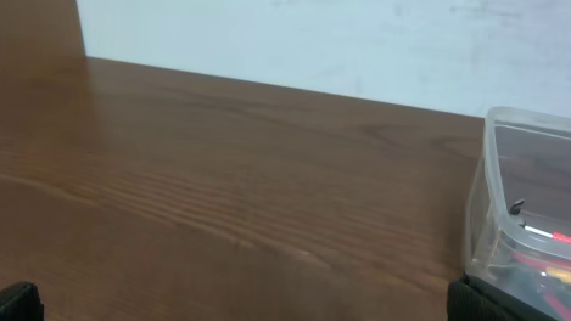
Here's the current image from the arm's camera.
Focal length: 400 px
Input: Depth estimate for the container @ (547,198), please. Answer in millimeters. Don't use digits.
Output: three hundred ninety millimetres
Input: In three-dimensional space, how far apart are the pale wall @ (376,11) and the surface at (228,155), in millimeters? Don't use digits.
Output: two hundred eighty-two millimetres
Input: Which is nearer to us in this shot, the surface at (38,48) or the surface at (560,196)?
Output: the surface at (560,196)
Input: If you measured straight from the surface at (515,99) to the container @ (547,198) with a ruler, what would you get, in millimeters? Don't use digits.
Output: two hundred fifteen millimetres
